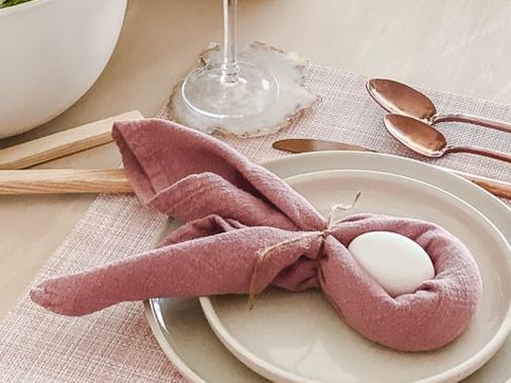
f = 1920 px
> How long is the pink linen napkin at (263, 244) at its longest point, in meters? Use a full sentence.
In the real world, the longest dimension of the pink linen napkin at (263, 244) is about 0.28 meters.
